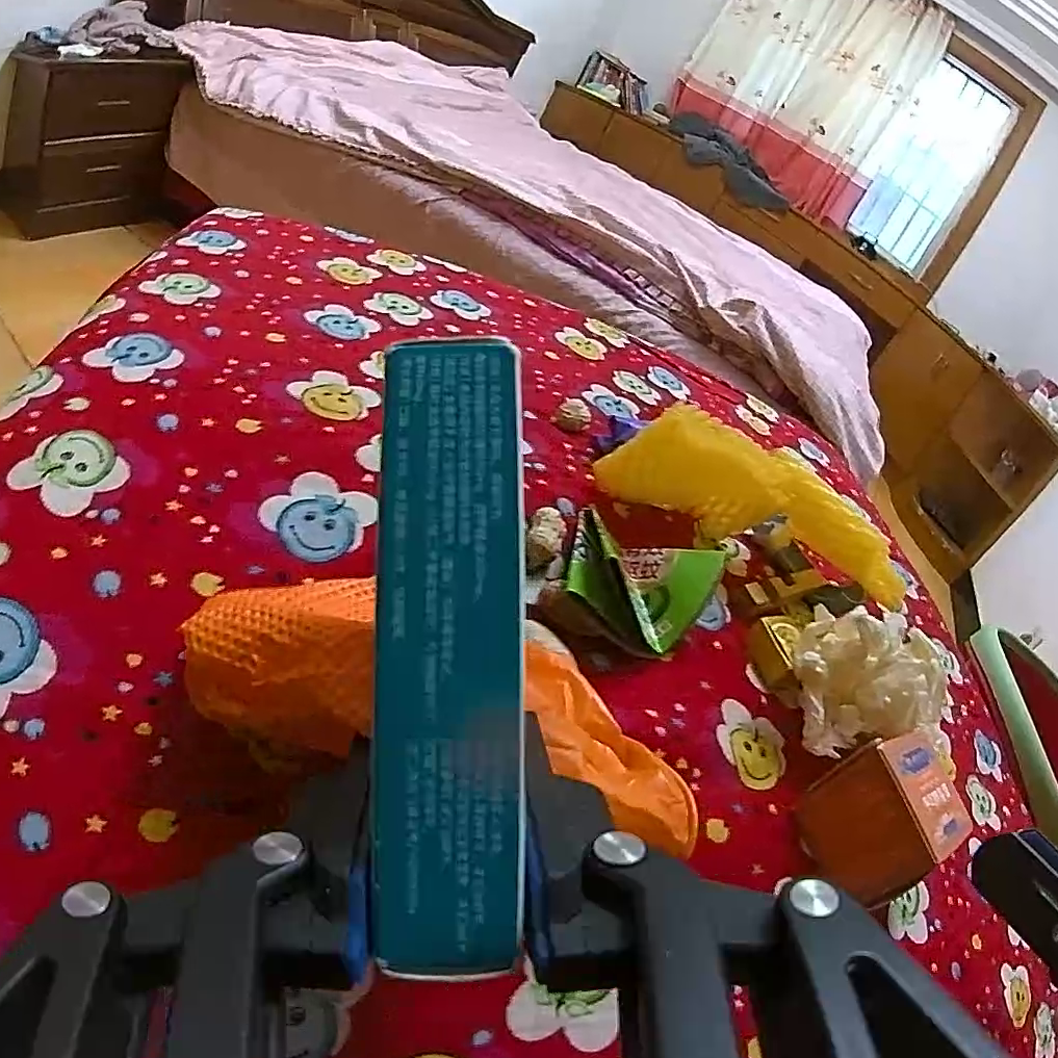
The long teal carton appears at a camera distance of 84 millimeters.
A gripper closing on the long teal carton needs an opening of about 20 millimeters.
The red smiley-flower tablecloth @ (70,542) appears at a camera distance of 164 millimeters.
